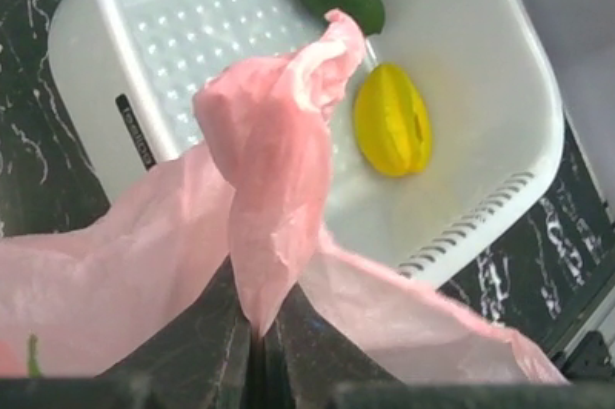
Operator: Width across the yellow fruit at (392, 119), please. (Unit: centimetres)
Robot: For the yellow fruit at (392, 119), the width is 6.3 centimeters.
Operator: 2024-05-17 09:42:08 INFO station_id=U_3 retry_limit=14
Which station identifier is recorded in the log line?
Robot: The recorded station identifier is U_3.
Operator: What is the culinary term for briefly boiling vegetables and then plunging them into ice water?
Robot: Blanching
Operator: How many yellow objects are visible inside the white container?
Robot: One yellow object
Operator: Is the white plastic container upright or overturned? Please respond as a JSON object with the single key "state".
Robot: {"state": "upright"}
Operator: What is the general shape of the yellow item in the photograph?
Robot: The yellow item is an elongated oval with lengthwise ridges.
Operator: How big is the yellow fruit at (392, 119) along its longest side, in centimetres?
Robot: The span of the yellow fruit at (392, 119) along its longest direction is 10.0 centimeters.
